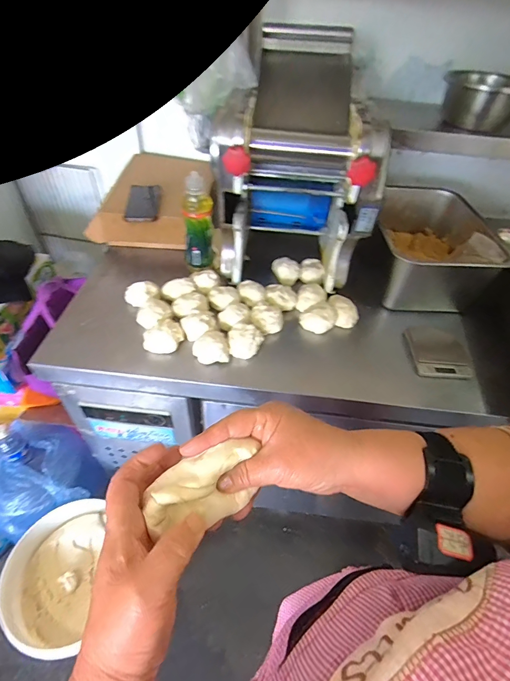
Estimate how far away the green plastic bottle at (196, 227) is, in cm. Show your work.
Opposite edges: (197, 172), (196, 270)
Physical size ≈ 22.4 cm
Size in pixels = √((197 − 196)² + (270 − 172)²) = 98 px
Focal length ≈ 360 px
Depth = focal length × physical size / size in pixels = 360 × 22.4 / 98 = 82.3 cm
